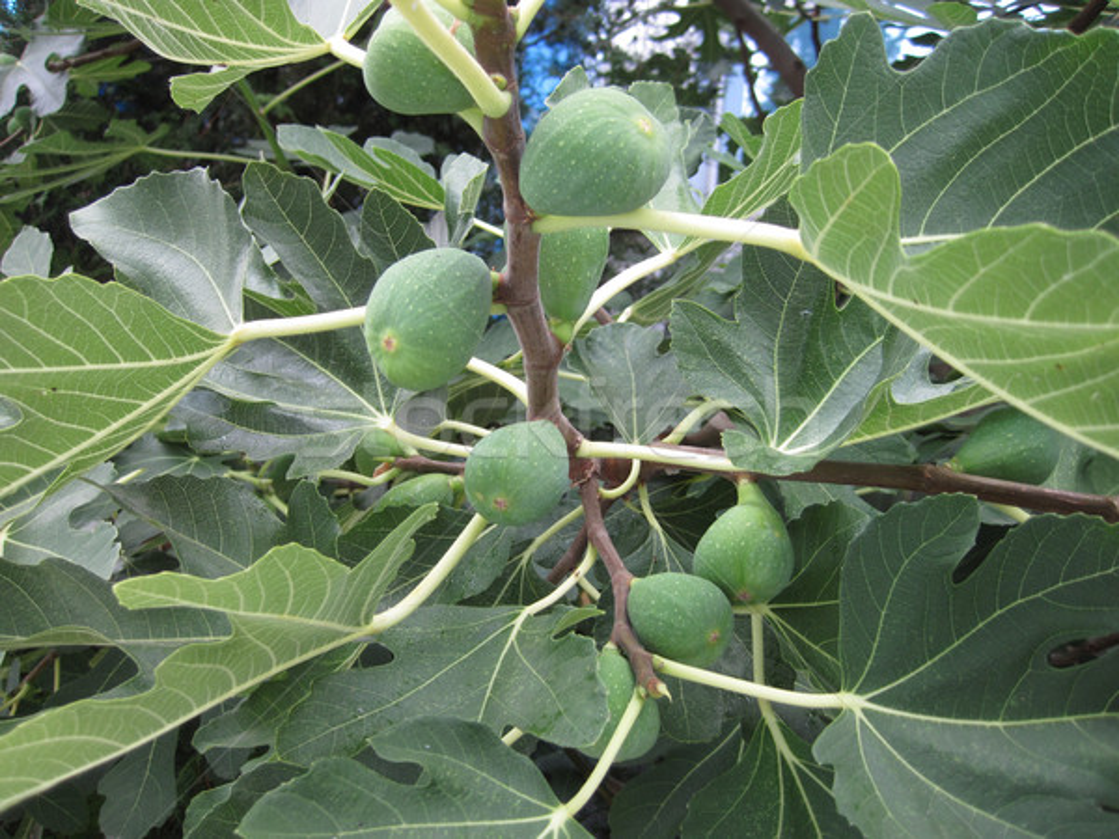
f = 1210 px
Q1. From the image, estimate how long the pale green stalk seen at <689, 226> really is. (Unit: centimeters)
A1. Approximately 7.7 centimeters

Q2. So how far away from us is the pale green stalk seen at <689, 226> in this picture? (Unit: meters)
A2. Approximately 0.360 meters

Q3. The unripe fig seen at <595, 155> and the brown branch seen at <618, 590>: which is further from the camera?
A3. The brown branch

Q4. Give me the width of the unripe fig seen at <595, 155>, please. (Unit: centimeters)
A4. Approximately 3.6 centimeters

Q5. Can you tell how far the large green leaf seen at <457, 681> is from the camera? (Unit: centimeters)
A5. Approximately 42.4 centimeters

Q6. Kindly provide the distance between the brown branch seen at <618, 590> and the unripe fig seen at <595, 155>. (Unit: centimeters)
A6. Approximately 16.1 centimeters

